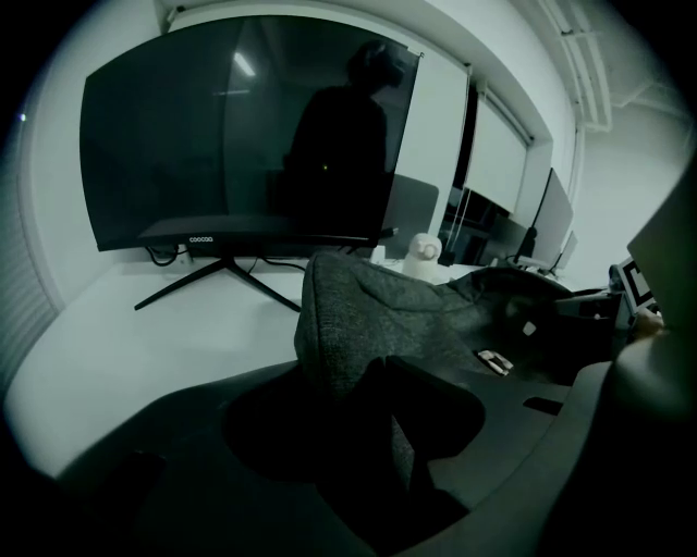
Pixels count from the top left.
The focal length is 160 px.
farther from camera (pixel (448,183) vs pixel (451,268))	Pixel (448,183).
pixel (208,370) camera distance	14.7cm.
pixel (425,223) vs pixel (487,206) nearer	Pixel (425,223).
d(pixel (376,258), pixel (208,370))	43.2cm.
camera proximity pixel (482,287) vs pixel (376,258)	Pixel (482,287).
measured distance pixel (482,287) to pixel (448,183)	56.9cm.
